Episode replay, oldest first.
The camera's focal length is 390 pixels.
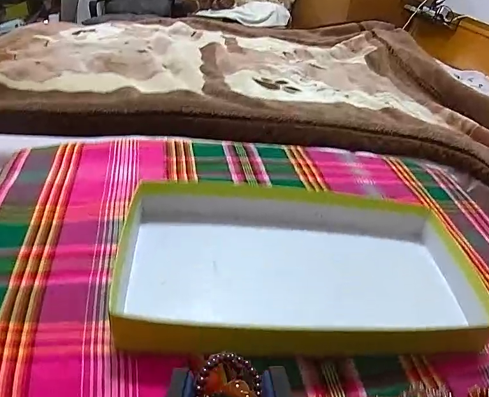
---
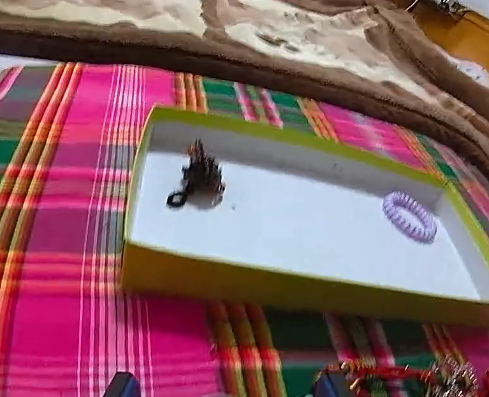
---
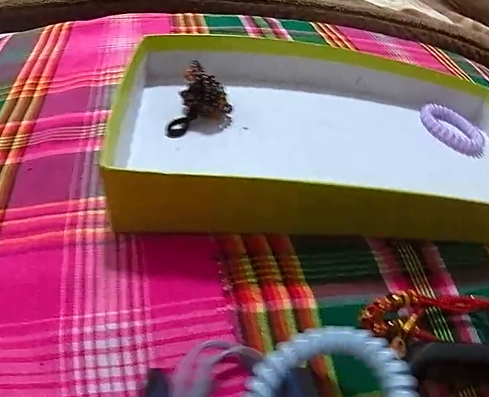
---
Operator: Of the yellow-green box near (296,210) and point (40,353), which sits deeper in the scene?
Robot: yellow-green box near (296,210)
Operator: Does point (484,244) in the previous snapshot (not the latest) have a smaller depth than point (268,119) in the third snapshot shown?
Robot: no
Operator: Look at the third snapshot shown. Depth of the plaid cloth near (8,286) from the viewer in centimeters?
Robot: 13.1
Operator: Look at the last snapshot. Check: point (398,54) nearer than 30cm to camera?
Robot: no
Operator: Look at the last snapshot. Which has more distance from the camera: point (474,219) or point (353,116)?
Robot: point (353,116)
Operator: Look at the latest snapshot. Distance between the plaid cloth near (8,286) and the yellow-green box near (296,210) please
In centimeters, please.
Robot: 11.8
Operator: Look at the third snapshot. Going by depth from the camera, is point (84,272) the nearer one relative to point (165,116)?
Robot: yes
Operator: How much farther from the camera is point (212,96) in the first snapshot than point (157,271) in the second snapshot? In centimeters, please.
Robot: 61.5
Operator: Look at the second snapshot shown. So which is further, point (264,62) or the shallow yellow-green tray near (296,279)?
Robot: point (264,62)
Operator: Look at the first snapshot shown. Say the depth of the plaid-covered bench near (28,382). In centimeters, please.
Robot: 18.2
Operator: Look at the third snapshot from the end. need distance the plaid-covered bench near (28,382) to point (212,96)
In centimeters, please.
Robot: 68.9
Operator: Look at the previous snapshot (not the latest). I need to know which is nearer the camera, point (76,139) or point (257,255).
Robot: point (257,255)
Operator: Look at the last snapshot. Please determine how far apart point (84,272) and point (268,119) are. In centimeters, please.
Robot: 13.9
